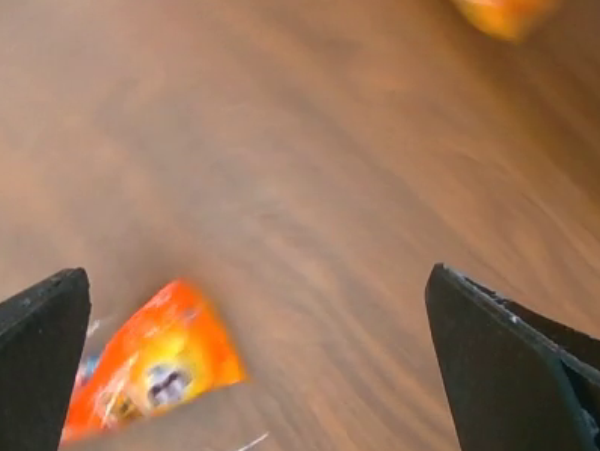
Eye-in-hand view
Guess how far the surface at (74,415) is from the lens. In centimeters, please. Looks like 25.5 centimeters.
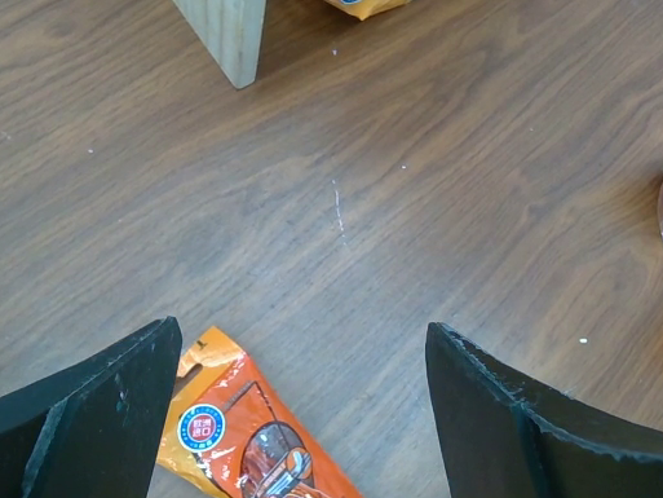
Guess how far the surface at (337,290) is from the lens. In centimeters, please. Looks like 32.3 centimeters.
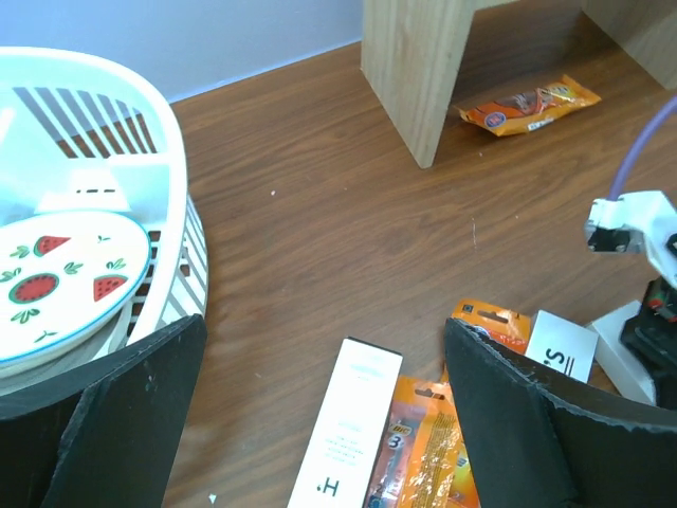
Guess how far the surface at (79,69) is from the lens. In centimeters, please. Looks like 37.9 centimeters.
